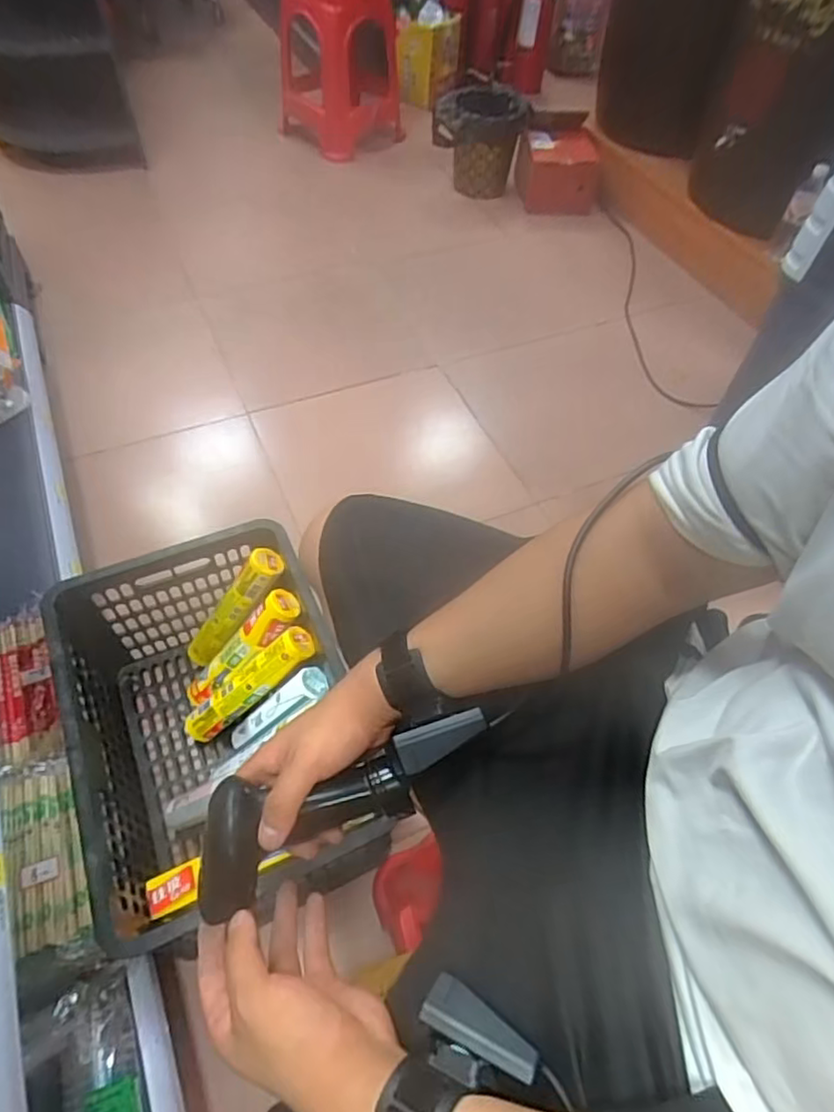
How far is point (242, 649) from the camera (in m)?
0.946
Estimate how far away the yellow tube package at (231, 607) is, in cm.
99.6
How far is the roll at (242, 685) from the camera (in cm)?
94.4
